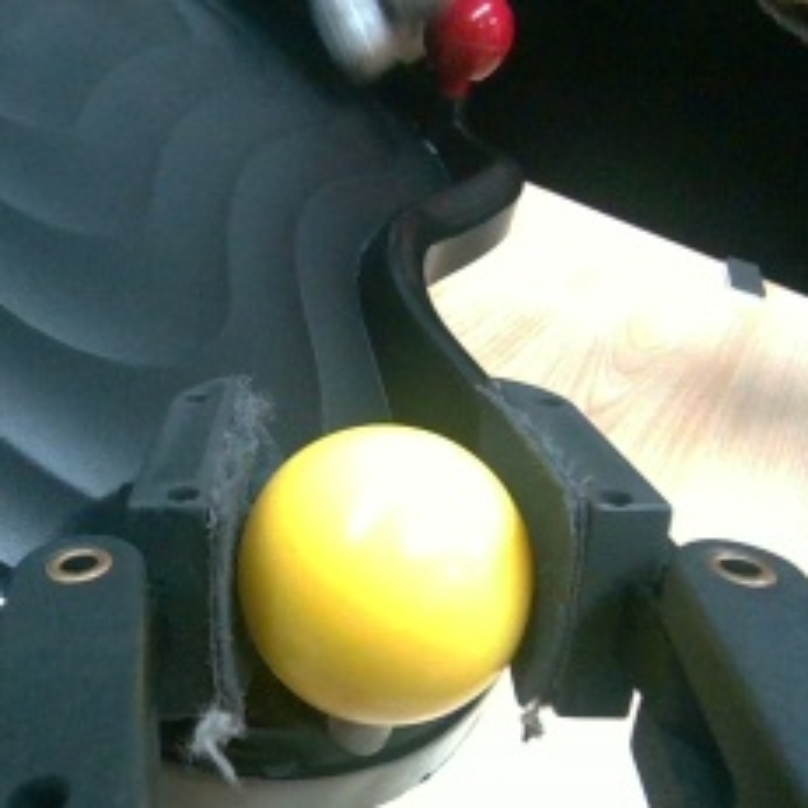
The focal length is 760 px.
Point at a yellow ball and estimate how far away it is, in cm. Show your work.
Location: (383, 550)
Opposite edges: (384, 428), (384, 725)
Span in the image = 725 - 428 = 297 px
Physical span ~ 2.9 cm
Depth = focal length * physical span / span in the image = 760 * 2.9 / 297 = 7.4 cm
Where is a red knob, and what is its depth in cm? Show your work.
Location: (470, 33)
Opposite edges: (428, 48), (508, 48)
Span in the image = 508 - 428 = 80 px
Physical span ~ 3.0 cm
Depth = focal length * physical span / span in the image = 760 * 3.0 / 80 = 28.5 cm
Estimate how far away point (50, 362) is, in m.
0.122
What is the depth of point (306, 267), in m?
0.189
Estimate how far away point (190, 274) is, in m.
0.159
